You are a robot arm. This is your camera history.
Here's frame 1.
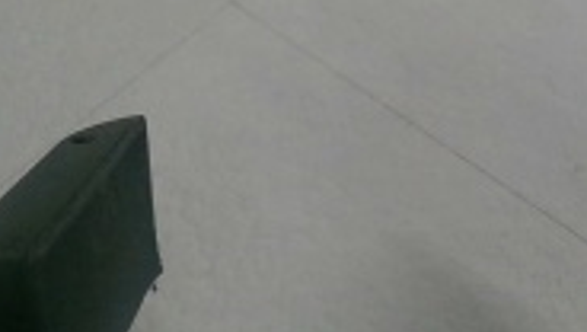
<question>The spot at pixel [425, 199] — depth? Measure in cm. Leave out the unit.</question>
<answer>14.7</answer>
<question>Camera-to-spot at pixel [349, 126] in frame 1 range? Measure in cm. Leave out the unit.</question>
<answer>15.7</answer>
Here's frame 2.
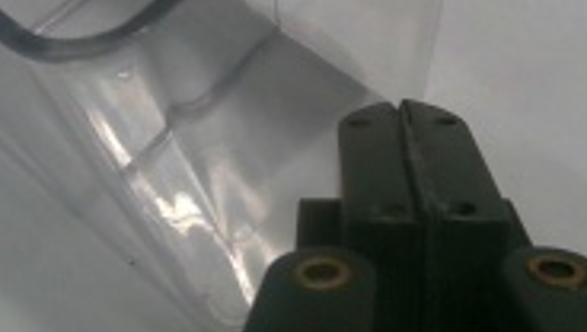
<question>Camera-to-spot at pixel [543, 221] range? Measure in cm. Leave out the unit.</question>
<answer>13.3</answer>
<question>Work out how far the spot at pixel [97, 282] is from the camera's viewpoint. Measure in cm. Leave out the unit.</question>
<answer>13.3</answer>
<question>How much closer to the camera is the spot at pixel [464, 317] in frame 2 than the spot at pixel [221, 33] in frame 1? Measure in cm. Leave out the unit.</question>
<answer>9.5</answer>
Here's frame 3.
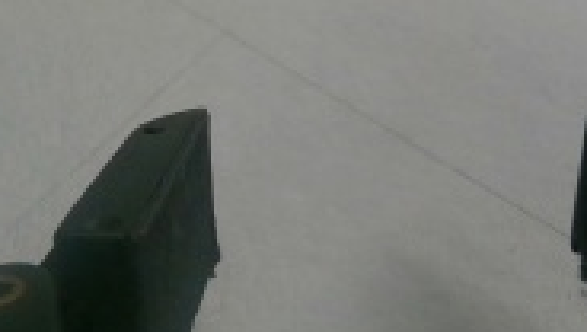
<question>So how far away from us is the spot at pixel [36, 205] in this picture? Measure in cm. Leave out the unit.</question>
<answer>15.7</answer>
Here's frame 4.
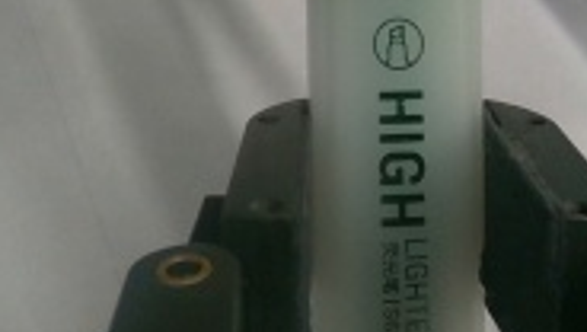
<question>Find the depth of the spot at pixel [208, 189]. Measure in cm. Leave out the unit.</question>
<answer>15.8</answer>
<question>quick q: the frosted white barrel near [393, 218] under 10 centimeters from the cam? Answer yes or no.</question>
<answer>Yes.</answer>
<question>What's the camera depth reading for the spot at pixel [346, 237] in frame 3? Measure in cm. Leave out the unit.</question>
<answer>14.7</answer>
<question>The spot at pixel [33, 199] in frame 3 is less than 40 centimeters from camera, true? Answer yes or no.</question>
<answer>Yes.</answer>
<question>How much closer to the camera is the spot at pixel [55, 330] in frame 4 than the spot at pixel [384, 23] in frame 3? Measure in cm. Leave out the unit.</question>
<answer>3.7</answer>
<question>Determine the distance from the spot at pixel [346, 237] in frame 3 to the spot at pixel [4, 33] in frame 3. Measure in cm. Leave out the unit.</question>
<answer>10.7</answer>
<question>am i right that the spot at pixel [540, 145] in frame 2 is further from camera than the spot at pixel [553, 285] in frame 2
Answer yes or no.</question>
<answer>Yes.</answer>
